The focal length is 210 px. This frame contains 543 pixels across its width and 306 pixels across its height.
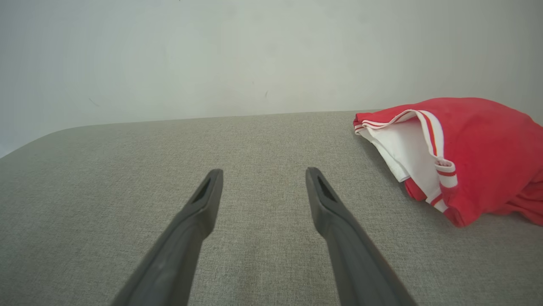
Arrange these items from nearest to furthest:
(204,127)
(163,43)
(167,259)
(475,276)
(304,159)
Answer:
(167,259) < (475,276) < (304,159) < (204,127) < (163,43)

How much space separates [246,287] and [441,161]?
0.17 m

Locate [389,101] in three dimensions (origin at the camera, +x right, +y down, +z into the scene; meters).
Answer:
(0.317, -0.135, 0.551)

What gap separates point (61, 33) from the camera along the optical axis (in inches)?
21.52

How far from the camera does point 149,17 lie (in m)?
0.51

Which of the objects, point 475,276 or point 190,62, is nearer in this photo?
point 475,276

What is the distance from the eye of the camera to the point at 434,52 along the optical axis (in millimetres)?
476

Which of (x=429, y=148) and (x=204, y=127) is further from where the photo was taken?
(x=204, y=127)

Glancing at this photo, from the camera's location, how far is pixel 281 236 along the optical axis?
0.612ft

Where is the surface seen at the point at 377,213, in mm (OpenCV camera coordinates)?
(101, 58, 196)

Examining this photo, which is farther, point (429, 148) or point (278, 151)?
point (278, 151)

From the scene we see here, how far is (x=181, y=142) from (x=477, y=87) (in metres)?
0.70

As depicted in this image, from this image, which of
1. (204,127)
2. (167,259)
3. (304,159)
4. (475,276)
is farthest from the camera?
(204,127)

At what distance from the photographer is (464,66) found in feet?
1.58

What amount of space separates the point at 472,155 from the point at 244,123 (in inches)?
12.29

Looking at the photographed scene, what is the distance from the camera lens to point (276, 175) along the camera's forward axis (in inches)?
9.76

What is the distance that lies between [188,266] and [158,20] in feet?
2.05

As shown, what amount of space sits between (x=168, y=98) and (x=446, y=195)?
2.163 feet

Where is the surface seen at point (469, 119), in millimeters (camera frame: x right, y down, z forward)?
(179, -30, 181)

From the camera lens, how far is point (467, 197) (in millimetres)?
151

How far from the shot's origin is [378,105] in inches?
22.00

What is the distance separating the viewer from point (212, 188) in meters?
0.09

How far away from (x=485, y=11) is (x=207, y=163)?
0.65 metres
